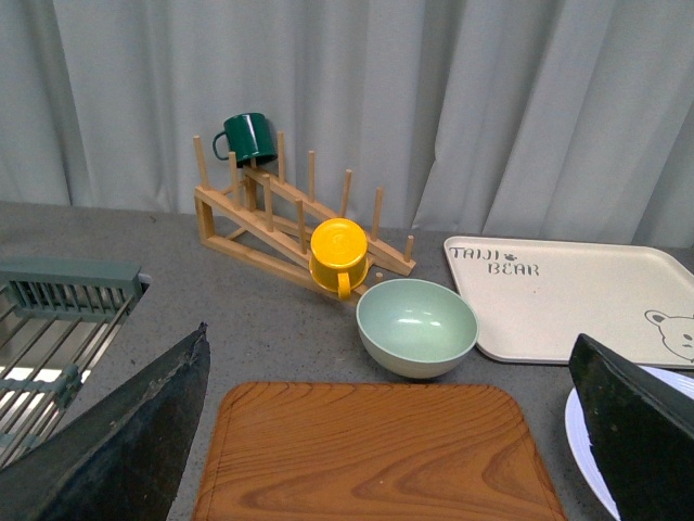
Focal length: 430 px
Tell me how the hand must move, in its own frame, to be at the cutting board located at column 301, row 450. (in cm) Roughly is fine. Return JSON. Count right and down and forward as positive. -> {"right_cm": -5, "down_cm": 27, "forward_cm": 17}
